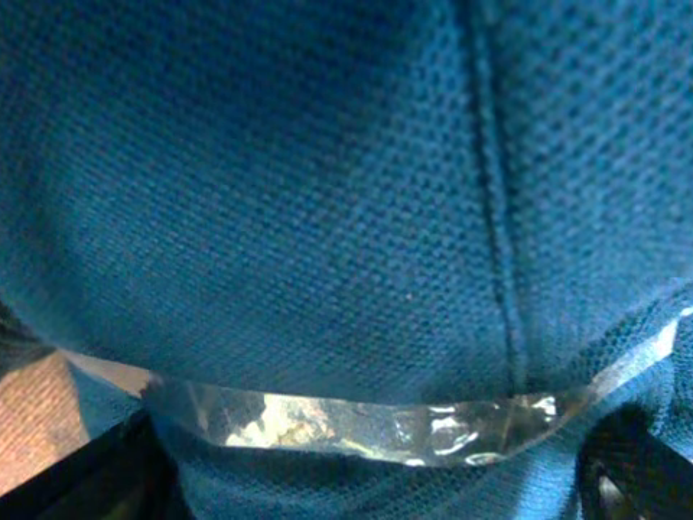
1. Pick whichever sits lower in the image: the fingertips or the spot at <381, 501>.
the spot at <381, 501>
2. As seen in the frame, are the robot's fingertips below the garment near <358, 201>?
yes
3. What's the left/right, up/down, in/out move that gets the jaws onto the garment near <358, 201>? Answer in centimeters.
right by 0.1 cm; up by 5.7 cm; back by 2.9 cm
